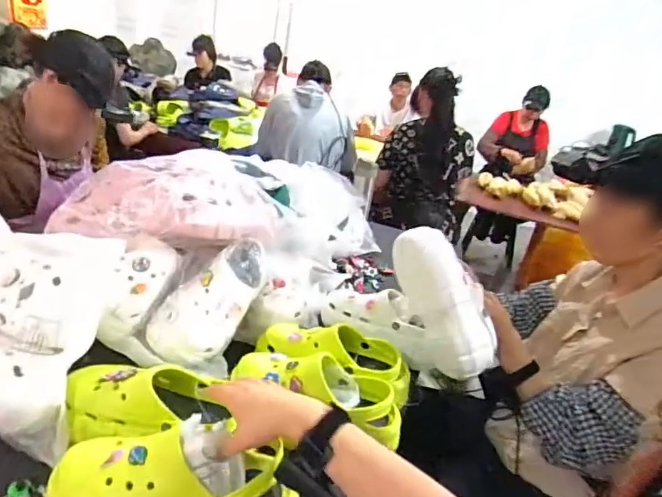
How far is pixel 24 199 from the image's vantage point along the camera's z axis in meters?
1.351

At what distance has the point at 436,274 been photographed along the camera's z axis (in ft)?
2.516

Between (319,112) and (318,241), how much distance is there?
4.247ft

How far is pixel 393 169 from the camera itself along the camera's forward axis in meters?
2.352

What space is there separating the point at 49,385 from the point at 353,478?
40.1 centimetres

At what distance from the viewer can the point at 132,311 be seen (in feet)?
2.298

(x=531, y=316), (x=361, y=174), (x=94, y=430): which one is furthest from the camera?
(x=361, y=174)

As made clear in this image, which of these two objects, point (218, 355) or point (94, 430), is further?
point (218, 355)

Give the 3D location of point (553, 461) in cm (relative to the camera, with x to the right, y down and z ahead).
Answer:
(38.5, 36.8, 84.4)

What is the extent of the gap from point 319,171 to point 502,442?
70.1cm

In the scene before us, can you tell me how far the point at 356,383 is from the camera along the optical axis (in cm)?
70.2

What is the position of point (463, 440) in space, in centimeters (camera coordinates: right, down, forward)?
(36.8, 53.1, 135.3)

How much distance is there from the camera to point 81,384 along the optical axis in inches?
24.70

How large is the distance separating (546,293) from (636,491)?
0.401m

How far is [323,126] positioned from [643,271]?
5.250ft

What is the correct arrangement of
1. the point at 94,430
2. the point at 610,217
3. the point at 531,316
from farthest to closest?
the point at 531,316 > the point at 610,217 > the point at 94,430

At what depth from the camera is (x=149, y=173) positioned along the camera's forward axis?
31.72 inches

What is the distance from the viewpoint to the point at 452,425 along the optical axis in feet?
4.531

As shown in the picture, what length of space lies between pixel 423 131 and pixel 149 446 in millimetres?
1995

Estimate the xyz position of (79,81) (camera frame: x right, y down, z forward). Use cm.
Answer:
(-67.1, -44.5, 130.1)

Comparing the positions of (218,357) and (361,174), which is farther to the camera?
(361,174)

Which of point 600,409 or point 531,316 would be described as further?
point 531,316

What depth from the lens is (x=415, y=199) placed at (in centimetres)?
233.4
